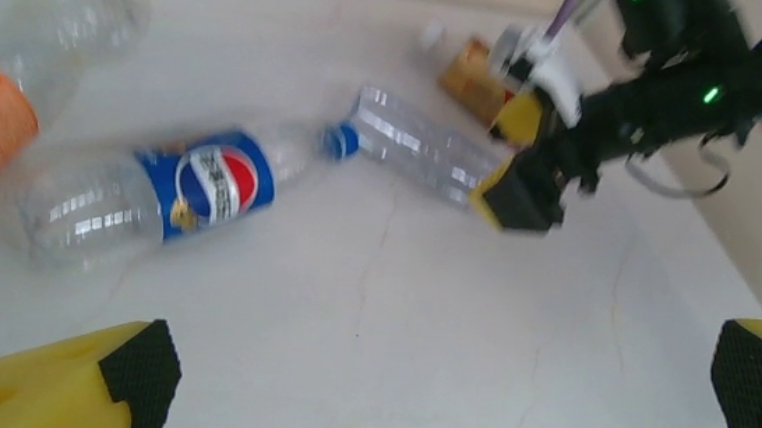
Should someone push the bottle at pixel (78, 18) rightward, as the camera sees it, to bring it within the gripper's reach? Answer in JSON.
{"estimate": "yes"}
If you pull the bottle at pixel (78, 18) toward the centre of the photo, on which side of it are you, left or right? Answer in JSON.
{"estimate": "right"}
